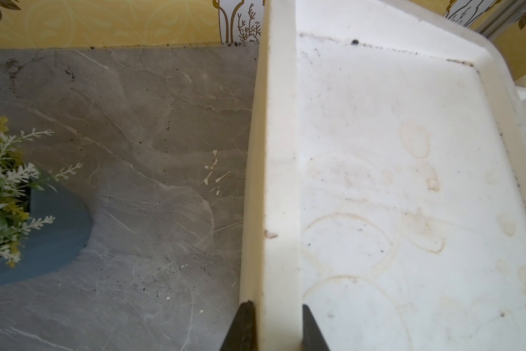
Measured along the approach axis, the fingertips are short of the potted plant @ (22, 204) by 10.7 cm.
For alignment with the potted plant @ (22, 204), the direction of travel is left.
